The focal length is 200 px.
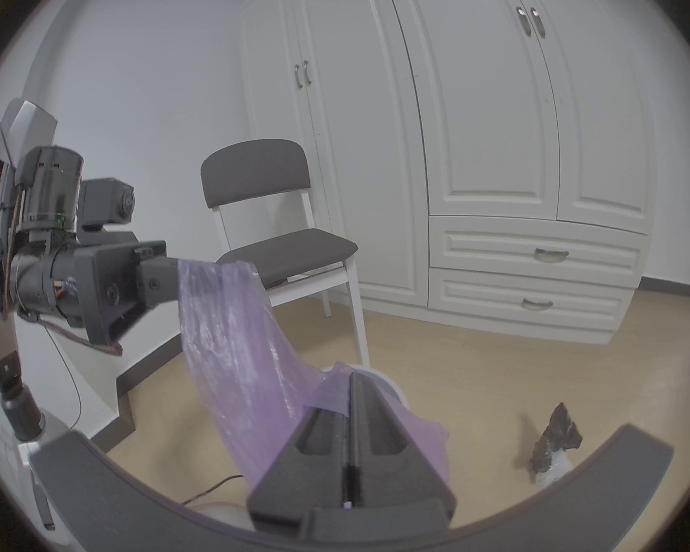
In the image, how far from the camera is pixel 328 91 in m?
0.561

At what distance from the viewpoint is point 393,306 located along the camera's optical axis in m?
0.864

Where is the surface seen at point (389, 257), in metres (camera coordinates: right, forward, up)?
(0.172, 0.757, 0.072)

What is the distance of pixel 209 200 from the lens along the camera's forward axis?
58.5 cm

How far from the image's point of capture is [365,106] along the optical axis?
1.760 feet

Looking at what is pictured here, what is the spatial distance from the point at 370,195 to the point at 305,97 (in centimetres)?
47.7

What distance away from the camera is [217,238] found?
908mm

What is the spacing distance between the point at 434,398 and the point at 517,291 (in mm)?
440

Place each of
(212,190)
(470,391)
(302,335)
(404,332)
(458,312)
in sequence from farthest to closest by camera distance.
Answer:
(302,335)
(404,332)
(458,312)
(212,190)
(470,391)

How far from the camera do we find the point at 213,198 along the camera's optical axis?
58.7 centimetres

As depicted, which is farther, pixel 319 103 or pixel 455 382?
pixel 319 103

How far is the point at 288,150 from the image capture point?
0.645 metres

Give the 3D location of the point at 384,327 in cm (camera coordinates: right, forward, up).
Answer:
(16.9, 83.2, -21.8)

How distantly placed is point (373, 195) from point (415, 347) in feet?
1.870

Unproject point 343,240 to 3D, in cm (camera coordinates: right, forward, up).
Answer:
(-0.4, 51.3, 9.0)

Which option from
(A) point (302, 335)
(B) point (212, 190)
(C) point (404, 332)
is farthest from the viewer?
(A) point (302, 335)

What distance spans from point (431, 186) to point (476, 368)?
1.973 ft

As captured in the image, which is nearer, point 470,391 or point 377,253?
point 470,391

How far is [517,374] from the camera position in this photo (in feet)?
1.566

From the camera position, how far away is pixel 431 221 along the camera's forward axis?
0.611 metres

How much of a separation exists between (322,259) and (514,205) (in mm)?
559

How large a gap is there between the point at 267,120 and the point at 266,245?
24.85 inches

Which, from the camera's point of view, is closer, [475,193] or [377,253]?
[475,193]
